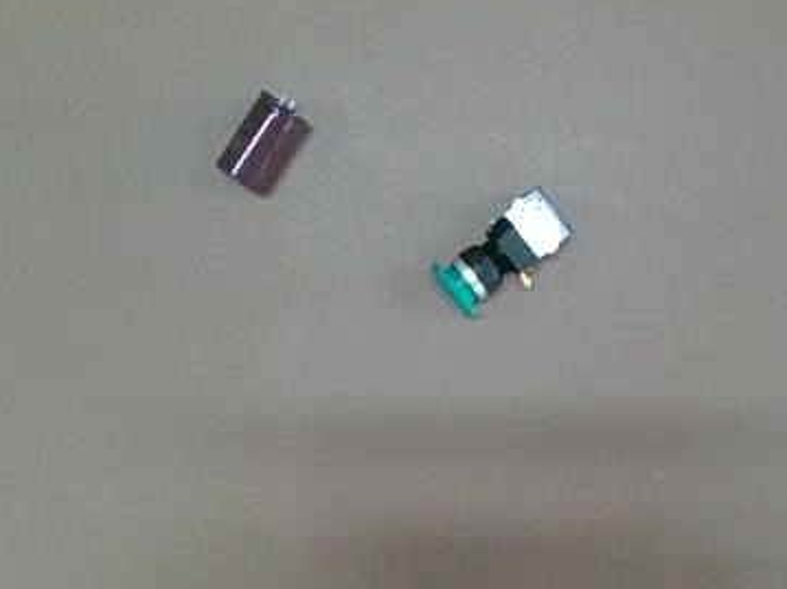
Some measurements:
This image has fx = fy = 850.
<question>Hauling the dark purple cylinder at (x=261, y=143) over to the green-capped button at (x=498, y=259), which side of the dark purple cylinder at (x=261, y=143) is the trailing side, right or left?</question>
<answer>left</answer>
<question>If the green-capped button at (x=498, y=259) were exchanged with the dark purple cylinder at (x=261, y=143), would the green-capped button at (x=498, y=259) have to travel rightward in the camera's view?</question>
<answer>no</answer>
